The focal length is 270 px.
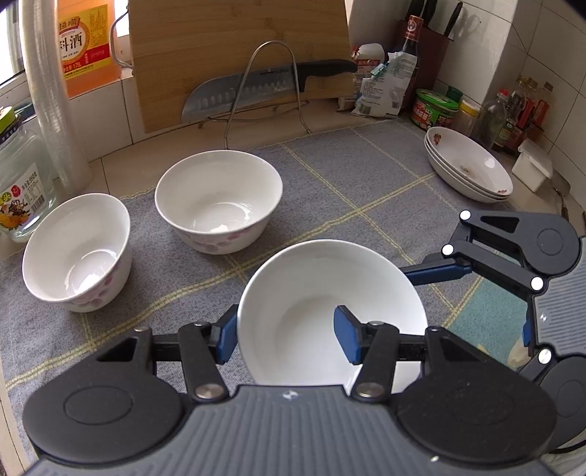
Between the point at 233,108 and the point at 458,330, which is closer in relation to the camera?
the point at 458,330

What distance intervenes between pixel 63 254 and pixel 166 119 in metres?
0.187

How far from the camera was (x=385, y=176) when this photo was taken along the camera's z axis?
35.6cm

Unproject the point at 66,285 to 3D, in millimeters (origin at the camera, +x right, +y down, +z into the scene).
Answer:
(-199, 34, 181)

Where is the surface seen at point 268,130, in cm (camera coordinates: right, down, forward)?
(-3.3, -17.7, 39.3)

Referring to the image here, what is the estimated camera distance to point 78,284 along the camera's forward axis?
0.188 metres

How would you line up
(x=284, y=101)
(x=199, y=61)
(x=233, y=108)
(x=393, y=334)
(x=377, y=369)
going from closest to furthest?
(x=377, y=369) → (x=393, y=334) → (x=199, y=61) → (x=233, y=108) → (x=284, y=101)

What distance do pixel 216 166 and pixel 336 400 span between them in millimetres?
246

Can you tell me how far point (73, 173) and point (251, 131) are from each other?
0.264 meters

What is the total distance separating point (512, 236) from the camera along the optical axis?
0.113 metres

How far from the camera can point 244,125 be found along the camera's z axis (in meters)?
0.395

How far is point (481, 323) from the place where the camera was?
22.3 centimetres

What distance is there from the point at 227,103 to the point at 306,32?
0.579 feet

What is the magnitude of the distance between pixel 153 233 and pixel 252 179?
0.360 ft

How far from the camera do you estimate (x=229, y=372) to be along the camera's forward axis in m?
0.177

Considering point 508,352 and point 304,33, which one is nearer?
point 508,352

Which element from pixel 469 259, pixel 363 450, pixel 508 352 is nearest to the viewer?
pixel 363 450

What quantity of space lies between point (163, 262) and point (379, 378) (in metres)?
0.208

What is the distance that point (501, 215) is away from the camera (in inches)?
4.89

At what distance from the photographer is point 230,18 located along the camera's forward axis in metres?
0.250

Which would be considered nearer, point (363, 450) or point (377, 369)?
point (363, 450)

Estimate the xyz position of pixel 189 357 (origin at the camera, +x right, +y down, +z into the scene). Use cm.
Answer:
(-3.1, 3.5, 7.6)

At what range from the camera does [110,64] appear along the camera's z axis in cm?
24.0
